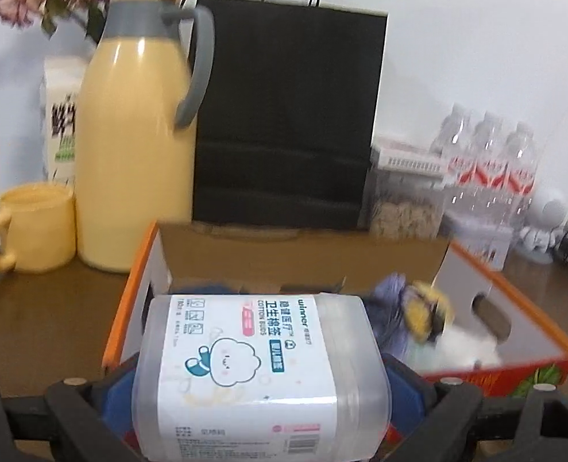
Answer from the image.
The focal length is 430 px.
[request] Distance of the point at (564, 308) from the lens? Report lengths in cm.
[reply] The camera is separated from the point at (564, 308) by 50.0cm.
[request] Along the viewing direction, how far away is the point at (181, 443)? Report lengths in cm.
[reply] In camera coordinates, the point at (181, 443) has a depth of 10.8cm.
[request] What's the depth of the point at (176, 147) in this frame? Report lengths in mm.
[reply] The point at (176, 147) is at a depth of 435mm.
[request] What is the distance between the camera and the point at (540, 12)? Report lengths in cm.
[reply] The camera is separated from the point at (540, 12) by 58.8cm.
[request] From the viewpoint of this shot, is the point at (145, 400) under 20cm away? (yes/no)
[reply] Yes.
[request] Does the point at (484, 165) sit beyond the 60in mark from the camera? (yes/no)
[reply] No.
